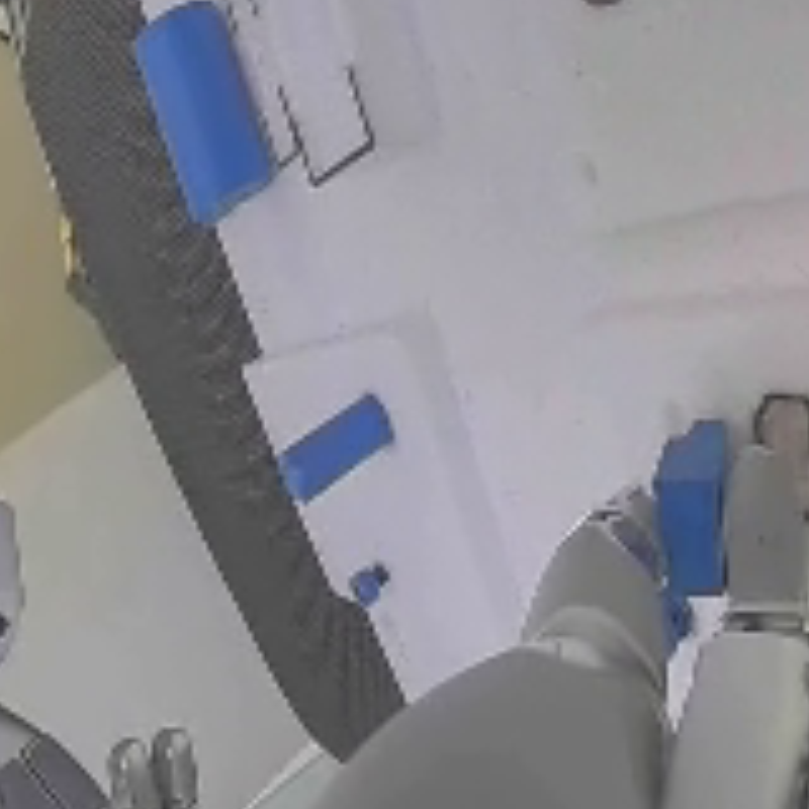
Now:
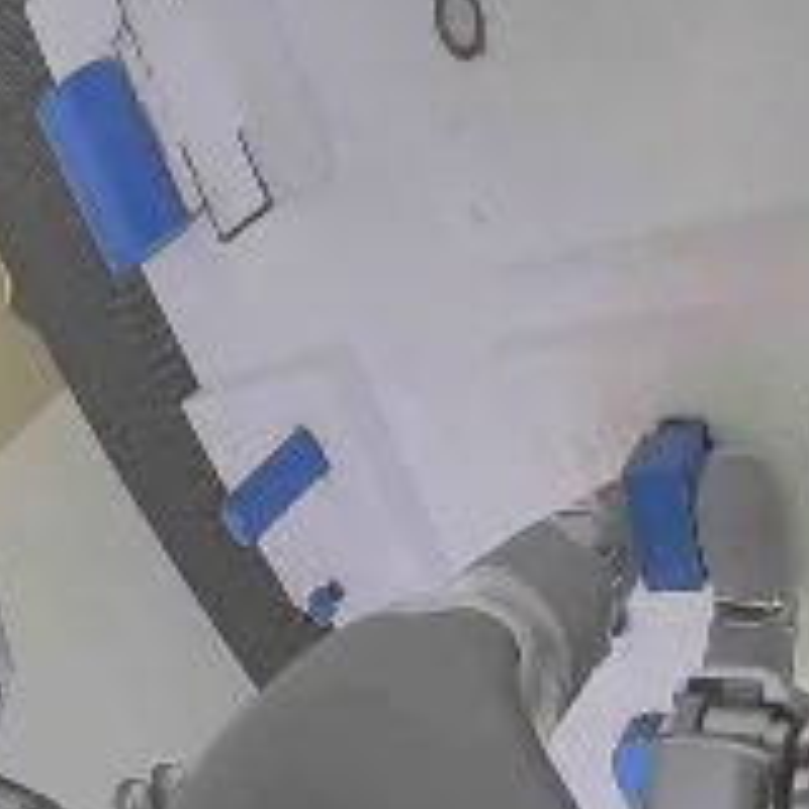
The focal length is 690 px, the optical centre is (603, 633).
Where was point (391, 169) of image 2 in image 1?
[503, 121]
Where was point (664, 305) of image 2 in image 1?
[782, 275]
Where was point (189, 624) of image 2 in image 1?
[214, 620]
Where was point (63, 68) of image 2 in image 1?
[158, 9]
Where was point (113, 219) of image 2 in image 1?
[198, 161]
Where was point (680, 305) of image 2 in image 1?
[799, 275]
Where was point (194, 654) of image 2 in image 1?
[216, 651]
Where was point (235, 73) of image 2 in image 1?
[351, 7]
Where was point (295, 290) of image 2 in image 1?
[379, 250]
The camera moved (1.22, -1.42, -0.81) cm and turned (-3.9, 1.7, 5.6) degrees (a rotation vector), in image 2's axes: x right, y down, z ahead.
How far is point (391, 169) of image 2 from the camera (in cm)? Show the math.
In image 1: (503, 121)
Lens distortion: too large to triangulate
Estimated depth ≈ 13.8 cm
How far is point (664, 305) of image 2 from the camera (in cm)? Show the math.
In image 1: (782, 275)
Lens distortion: too large to triangulate
Estimated depth ≈ 12.0 cm
